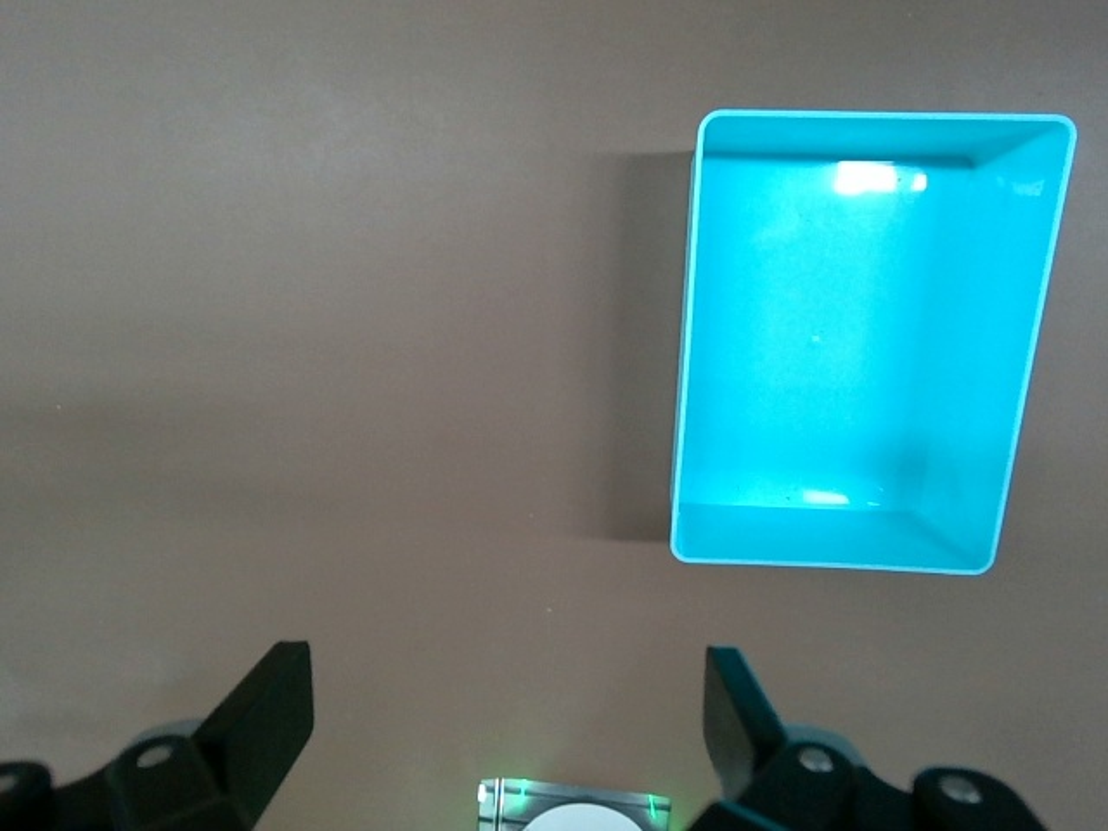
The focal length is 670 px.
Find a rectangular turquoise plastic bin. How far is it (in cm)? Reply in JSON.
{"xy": [871, 250], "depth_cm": 54.2}
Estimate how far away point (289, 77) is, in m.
0.542
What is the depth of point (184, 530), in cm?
64.1
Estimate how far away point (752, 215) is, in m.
0.543
